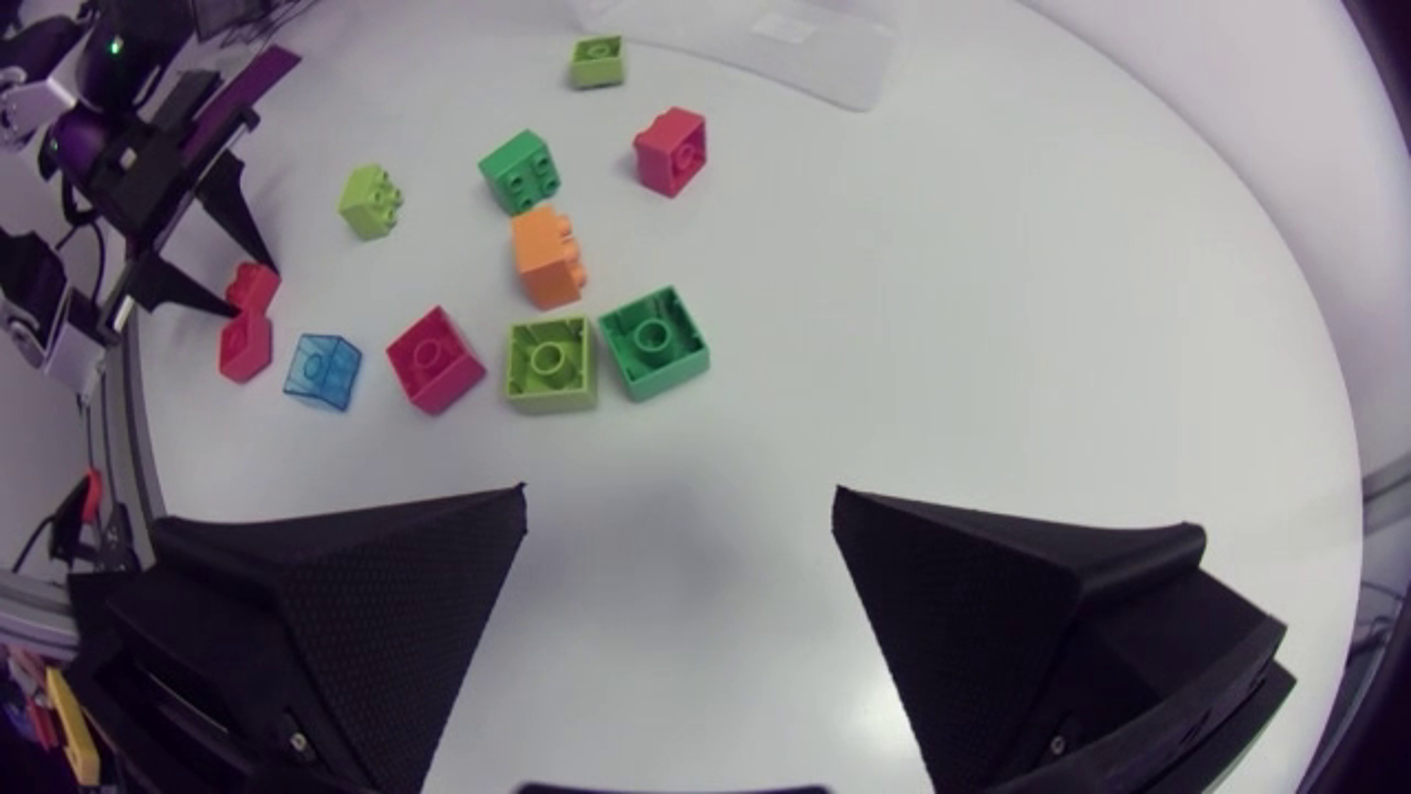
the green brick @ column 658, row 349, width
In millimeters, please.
33mm

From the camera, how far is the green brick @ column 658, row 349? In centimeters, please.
18.5cm

